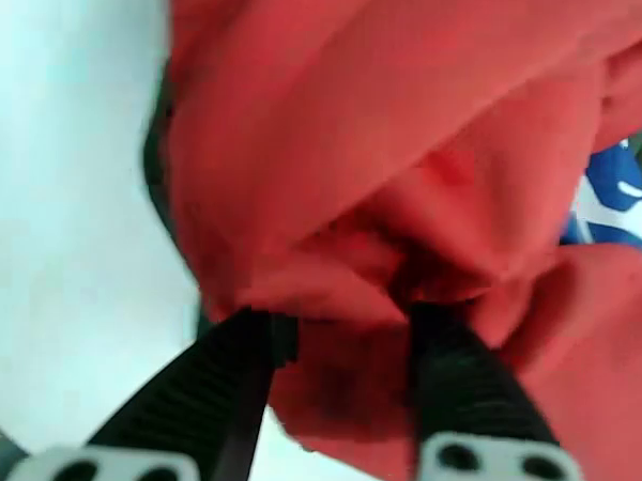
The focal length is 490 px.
**Question:** what is distance between the blue shirt at pixel (616, 194) and the pale table at pixel (52, 194)
I need it in millimetres.
**Answer:** Approximately 186 mm.

**Question:** What distance is the blue shirt at pixel (616, 194) from the camera at (millimetres)?
**Answer:** Approximately 151 mm.

**Question:** What's the distance to point (500, 113) from the camera position (millimetres)?
**Answer:** Approximately 112 mm.

**Question:** How far would I have to move to get from point (45, 347) to point (92, 185) in a straight line (millimetres)?
**Answer:** Approximately 71 mm.

**Question:** Is the pale table at pixel (52, 194) less than 330 mm away from where the picture was taken? Reply YES or NO.
**Answer:** YES.

